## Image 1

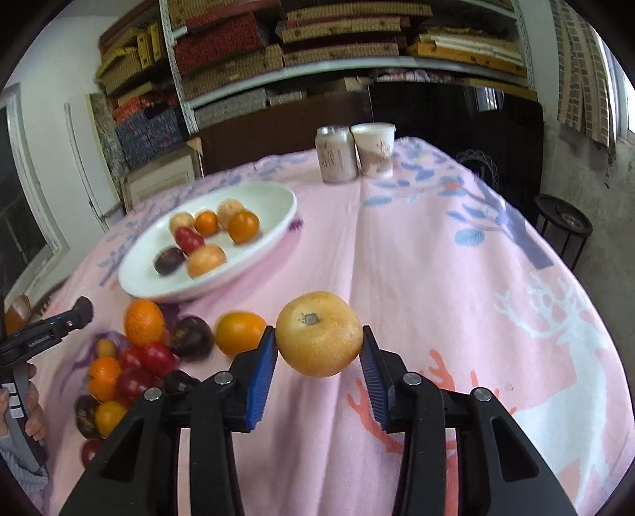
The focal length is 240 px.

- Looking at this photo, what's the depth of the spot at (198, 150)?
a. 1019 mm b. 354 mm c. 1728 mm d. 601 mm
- a
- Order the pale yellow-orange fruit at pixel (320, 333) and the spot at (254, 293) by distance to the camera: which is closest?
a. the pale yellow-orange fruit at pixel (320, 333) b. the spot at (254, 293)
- a
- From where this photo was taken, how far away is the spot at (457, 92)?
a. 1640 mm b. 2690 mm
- a
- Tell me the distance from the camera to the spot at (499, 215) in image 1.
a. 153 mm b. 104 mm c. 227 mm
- c
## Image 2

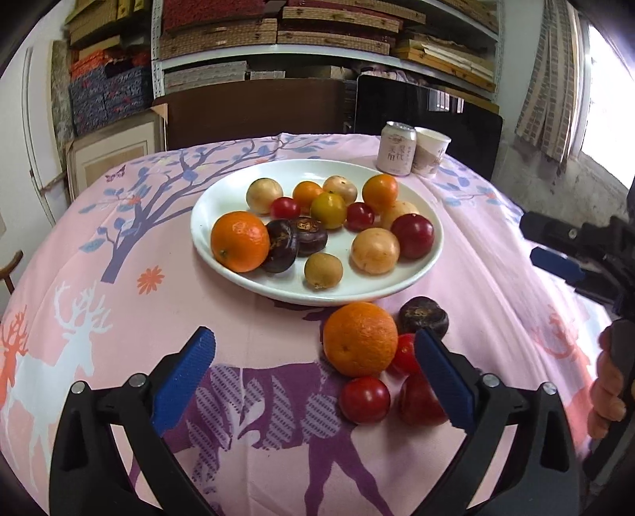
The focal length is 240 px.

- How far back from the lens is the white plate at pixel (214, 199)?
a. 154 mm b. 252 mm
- b
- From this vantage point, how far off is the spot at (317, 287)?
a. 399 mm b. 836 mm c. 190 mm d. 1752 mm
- c
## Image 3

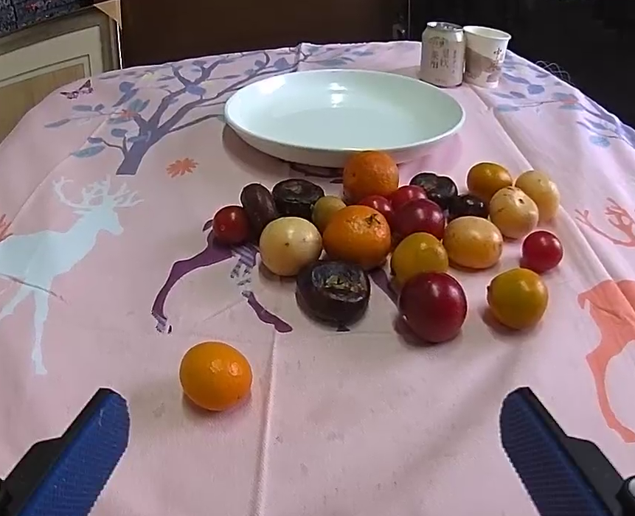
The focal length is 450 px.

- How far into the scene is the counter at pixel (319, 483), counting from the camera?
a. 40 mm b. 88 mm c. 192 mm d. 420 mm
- c
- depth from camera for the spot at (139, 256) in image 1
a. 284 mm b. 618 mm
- a
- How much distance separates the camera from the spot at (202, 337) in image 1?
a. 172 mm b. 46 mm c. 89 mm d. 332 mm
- a
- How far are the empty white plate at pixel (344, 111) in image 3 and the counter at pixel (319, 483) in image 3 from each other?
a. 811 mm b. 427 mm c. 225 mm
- b
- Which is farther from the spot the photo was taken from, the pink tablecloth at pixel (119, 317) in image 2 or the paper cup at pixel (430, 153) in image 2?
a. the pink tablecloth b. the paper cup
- b
